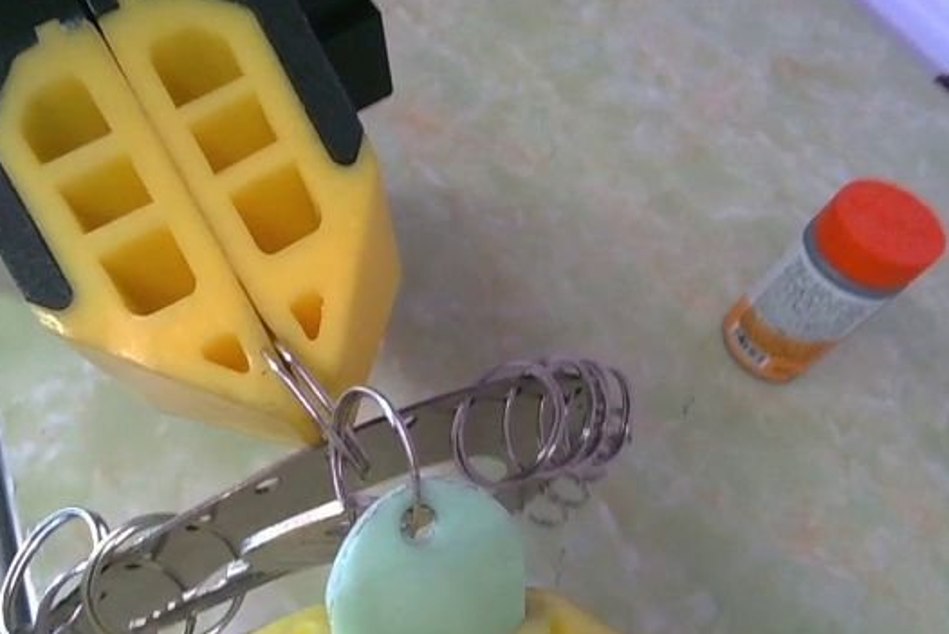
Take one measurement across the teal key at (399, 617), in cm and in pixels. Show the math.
Physical span ≈ 2.1 cm
Opposite edges: (329, 617), (522, 617)
Apparent span = 522 − 329 = 193 px
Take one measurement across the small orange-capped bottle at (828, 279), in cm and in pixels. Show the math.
Physical span ≈ 4.8 cm
Opposite edges: (797, 243), (863, 320)
Apparent span = √((863 − 797)² + (320 − 243)²) = 101 px
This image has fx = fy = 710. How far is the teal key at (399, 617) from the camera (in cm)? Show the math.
Distance = focal length × physical span ÷ apparent span = 710 × 2.1 ÷ 193 = 7.7 cm
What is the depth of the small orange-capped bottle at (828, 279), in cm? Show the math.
Distance = focal length × physical span ÷ apparent span = 710 × 4.8 ÷ 101 = 33.7 cm
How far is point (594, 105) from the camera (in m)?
0.49
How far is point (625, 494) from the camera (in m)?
0.35
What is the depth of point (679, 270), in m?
0.43
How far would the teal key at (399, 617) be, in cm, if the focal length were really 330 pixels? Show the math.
Distance = focal length × physical span ÷ apparent span = 330 × 2.1 ÷ 193 = 3.6 cm
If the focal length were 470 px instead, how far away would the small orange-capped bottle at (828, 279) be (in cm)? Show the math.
Distance = focal length × physical span ÷ apparent span = 470 × 4.8 ÷ 101 = 22.3 cm
